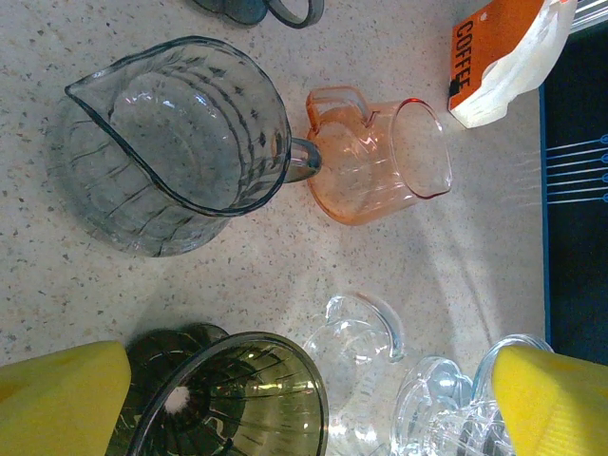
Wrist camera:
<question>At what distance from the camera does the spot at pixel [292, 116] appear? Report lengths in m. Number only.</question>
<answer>0.307</answer>
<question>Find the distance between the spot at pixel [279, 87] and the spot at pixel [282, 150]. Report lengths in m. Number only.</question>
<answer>0.140</answer>
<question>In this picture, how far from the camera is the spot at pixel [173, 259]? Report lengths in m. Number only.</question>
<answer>0.236</answer>
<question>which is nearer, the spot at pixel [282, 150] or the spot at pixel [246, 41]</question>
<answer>spot at pixel [282, 150]</answer>
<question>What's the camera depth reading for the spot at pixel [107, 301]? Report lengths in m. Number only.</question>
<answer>0.209</answer>
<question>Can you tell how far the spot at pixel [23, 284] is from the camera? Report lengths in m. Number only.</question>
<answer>0.185</answer>
